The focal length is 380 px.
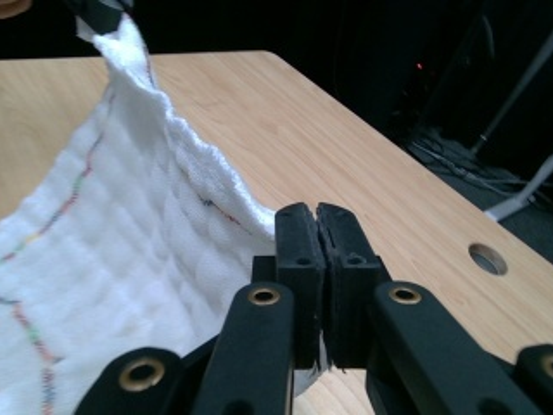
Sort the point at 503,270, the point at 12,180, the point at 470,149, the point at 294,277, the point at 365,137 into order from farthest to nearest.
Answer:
the point at 470,149 > the point at 365,137 > the point at 503,270 > the point at 12,180 > the point at 294,277

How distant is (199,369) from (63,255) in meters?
0.27

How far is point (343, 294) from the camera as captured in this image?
0.07 m

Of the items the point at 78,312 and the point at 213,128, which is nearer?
the point at 78,312

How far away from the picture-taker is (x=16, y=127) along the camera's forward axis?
0.40 m

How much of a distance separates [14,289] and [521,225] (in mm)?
1982

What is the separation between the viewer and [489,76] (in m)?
1.84

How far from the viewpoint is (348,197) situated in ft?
1.50

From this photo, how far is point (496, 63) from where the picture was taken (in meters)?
1.79

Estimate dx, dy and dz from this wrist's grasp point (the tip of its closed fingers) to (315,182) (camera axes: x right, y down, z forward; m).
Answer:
(0.038, -0.037, 0.352)

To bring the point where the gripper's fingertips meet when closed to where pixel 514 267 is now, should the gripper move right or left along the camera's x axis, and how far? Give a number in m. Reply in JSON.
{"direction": "right", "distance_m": 0.276}

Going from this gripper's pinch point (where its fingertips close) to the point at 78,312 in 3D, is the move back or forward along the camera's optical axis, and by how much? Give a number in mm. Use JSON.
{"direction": "forward", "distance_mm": 153}

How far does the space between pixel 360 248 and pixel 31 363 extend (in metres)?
0.26

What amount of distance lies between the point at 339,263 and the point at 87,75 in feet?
1.78

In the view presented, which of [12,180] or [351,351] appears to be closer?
[351,351]

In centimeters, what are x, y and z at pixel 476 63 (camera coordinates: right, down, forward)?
(99.7, -72.1, 185.2)

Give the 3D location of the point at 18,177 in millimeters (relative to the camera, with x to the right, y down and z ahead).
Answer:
(-241, -28, 352)

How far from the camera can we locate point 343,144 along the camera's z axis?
549mm

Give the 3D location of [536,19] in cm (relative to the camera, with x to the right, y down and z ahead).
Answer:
(114.2, -82.4, 162.1)

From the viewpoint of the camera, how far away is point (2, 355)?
0.24 meters

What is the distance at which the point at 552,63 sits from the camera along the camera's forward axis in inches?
64.96

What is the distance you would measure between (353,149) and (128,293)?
38.3 centimetres

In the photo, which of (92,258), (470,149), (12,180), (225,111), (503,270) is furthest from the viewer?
(470,149)

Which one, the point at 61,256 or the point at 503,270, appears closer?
the point at 61,256

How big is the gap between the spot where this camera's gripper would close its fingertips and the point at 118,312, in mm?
201

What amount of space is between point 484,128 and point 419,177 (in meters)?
1.75

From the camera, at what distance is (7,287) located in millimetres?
274
